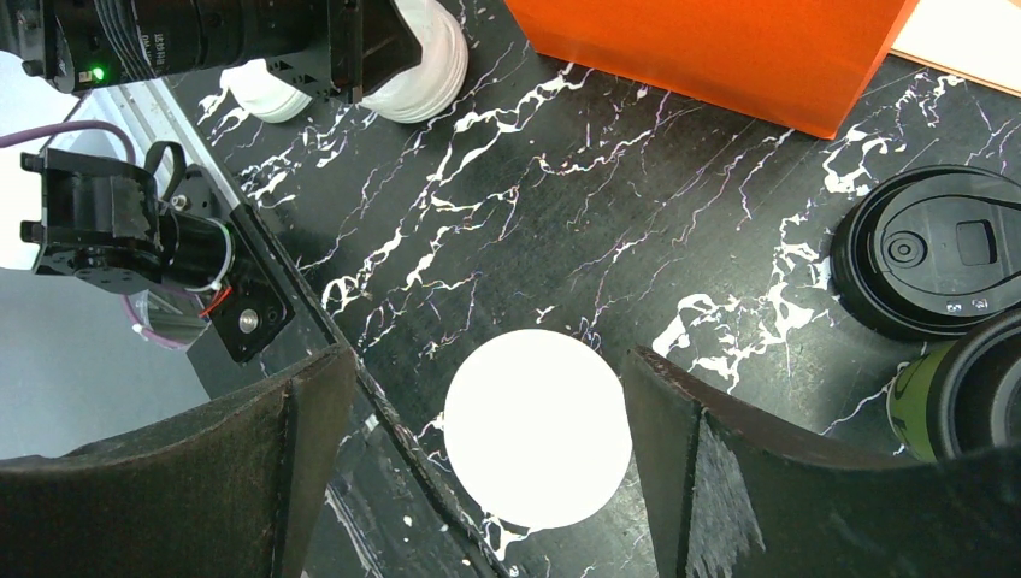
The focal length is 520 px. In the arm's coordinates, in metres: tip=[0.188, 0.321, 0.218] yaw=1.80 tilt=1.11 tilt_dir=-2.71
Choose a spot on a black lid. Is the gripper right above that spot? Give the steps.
Black lid: at (926, 241)
Where the gripper would land: (567, 370)
Gap right in the image ≈ 0.163 m
Gap up in the image ≈ 0.061 m
Image right, in the arm's axes = (cos(yaw), sin(yaw)) = (cos(1.80), sin(1.80)) = (-0.227, 0.974)
Image up, in the arm's axes = (-sin(yaw), cos(yaw)) = (-0.974, -0.227)
Move = gap right · image right + gap up · image up = 0.163 · (-0.227, 0.974) + 0.061 · (-0.974, -0.227) = (-0.096, 0.145) m
Target = tip + move = (0.188, 0.321) + (-0.096, 0.145) = (0.092, 0.466) m
Length of the move = √((-0.096)² + 0.145²) = 0.174 m
Lined up (within 0.02 m)? 0.174 ≥ 0.02, so no
